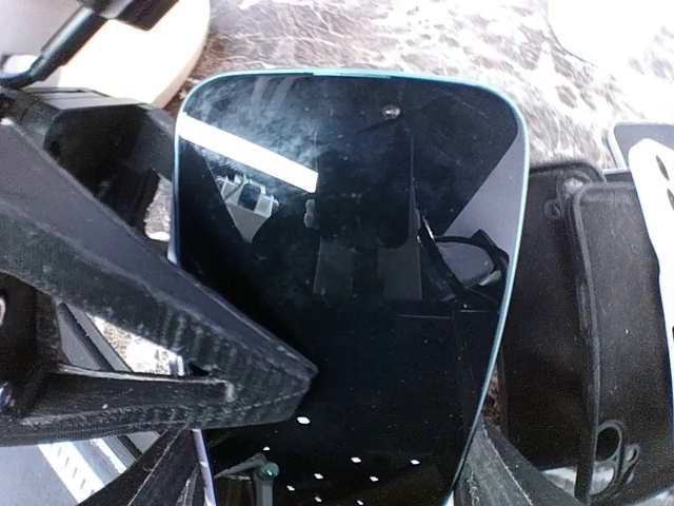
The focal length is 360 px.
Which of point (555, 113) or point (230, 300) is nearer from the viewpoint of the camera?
point (230, 300)

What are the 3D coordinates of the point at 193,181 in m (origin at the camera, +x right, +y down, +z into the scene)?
(-0.027, -0.015, 0.069)

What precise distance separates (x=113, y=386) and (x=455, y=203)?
0.257 feet

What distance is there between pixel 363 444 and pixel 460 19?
0.266 meters

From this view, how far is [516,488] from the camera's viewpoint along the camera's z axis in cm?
5.5

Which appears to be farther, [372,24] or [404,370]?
[372,24]

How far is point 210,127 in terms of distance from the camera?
68 mm

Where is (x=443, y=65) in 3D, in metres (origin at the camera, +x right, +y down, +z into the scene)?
(0.075, -0.120, 0.203)

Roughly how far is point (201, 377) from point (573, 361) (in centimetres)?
16.2

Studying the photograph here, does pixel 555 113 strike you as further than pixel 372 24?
No

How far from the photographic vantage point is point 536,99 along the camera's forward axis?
0.184 metres

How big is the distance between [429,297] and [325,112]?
40 mm

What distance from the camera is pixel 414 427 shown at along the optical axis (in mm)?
74

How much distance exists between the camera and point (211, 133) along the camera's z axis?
6.8cm

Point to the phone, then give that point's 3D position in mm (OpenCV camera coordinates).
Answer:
(358,264), at (6, 2, 68)

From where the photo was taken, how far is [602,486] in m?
0.124

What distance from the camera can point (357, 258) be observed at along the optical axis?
0.222 feet

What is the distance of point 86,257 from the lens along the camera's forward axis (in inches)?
1.86
